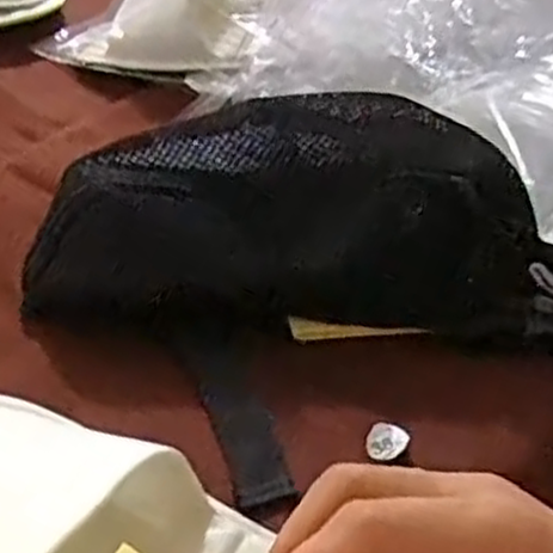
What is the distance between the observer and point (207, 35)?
26.05 inches

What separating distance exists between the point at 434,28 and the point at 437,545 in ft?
1.460

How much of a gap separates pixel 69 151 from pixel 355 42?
204mm

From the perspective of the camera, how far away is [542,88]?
58.7 centimetres

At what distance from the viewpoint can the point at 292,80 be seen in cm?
61.8

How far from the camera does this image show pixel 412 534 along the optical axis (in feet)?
0.832

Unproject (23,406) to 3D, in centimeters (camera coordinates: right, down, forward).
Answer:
(-11.2, 5.7, 41.9)

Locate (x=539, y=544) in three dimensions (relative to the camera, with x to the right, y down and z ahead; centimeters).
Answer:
(7.3, 7.4, 25.4)

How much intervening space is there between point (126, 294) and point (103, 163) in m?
0.080

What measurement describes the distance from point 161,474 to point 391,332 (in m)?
0.160

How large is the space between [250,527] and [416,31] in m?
0.372

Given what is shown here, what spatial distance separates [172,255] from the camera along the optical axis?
1.600ft

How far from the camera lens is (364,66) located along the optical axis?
0.607m

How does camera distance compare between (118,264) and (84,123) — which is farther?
(84,123)

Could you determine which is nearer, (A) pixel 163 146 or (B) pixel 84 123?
(A) pixel 163 146

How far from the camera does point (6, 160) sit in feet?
1.972

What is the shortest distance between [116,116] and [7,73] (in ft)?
0.376

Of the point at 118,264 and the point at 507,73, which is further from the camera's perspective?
the point at 507,73

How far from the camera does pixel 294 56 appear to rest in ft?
2.005

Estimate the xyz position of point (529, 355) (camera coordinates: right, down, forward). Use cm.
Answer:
(13.2, 4.1, 47.5)

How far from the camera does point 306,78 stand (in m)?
0.616
